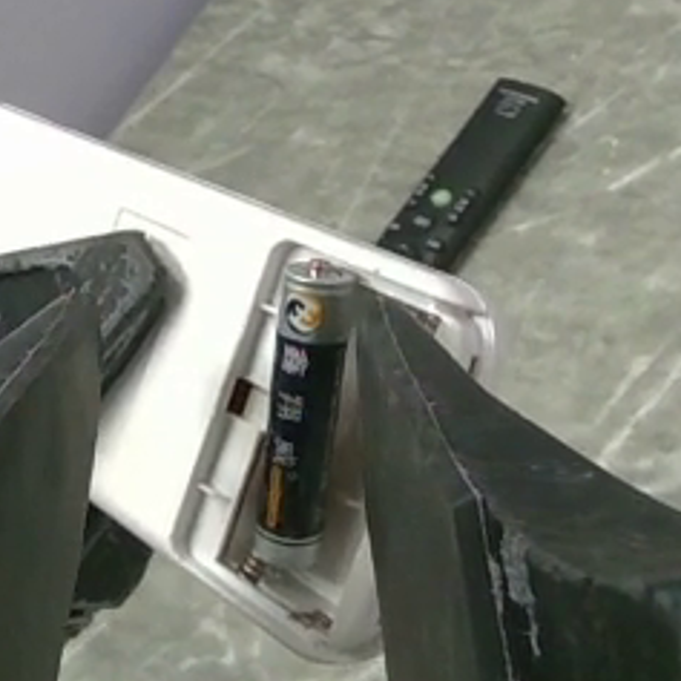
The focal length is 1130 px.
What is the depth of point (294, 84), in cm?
63.6
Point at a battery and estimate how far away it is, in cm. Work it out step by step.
Position in the image: (317, 303)
Edges: (278, 563), (323, 262)
Size in the image = √((323 − 278)² + (563 − 262)²) = 304 px
Physical size ≈ 4.0 cm
Depth = focal length × physical size ÷ size in the image = 1130 × 4.0 ÷ 304 = 14.9 cm
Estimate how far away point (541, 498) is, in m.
0.082
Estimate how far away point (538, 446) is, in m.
0.093
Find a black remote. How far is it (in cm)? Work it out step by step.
Position in the image: (515, 119)
Edges: (443, 153), (506, 198)
Size in the image = √((506 − 443)² + (198 − 153)²) = 77 px
Physical size ≈ 3.7 cm
Depth = focal length × physical size ÷ size in the image = 1130 × 3.7 ÷ 77 = 54.3 cm
